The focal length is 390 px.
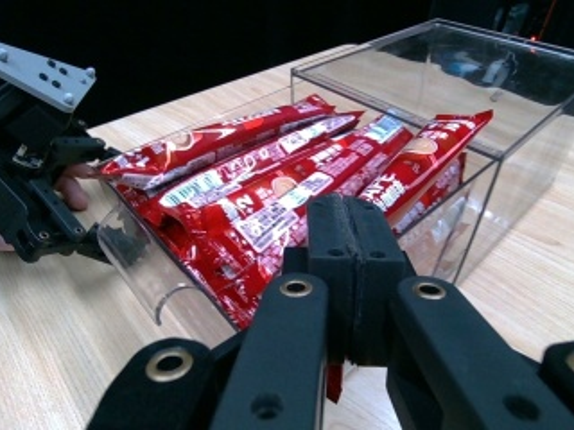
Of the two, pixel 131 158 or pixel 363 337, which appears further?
pixel 131 158

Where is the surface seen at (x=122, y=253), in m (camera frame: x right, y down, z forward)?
(-0.073, 0.017, 0.177)

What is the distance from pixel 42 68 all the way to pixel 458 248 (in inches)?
10.65

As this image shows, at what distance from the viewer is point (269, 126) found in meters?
0.23

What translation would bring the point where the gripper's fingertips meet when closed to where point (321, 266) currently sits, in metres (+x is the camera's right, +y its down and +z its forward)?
(-0.007, 0.002, -0.030)

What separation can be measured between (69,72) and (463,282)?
29.6 centimetres

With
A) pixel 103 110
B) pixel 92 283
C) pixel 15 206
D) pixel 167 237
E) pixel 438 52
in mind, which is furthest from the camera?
pixel 103 110

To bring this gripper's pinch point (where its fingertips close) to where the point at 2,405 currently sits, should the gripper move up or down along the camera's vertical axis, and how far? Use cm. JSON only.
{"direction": "down", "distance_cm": 9.9}

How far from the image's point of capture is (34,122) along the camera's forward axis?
0.24 m

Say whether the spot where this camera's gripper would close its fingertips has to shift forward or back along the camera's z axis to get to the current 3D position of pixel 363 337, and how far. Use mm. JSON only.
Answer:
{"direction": "back", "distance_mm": 29}

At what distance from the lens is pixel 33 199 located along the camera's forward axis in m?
0.25

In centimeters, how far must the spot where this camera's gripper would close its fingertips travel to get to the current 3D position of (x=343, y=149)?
11.4

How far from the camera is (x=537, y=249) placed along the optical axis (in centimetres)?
29.0

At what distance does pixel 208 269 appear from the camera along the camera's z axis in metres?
0.17

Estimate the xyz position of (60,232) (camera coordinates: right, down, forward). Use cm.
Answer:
(-14.0, 1.1, 24.8)

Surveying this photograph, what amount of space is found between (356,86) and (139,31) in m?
0.84

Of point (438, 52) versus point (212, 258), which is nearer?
point (212, 258)

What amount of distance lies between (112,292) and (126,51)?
0.87m

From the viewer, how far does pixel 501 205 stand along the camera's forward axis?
0.24 m

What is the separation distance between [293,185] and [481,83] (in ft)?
0.89

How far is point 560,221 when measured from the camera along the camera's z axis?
0.31 m

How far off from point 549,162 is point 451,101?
132 mm

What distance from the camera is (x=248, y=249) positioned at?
157 mm

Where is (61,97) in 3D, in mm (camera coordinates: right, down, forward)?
(-133, -69, 236)

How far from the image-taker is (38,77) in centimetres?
23.3

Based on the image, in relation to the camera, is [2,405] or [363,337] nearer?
[363,337]

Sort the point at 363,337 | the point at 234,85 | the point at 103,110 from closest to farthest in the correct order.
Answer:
the point at 363,337 → the point at 234,85 → the point at 103,110
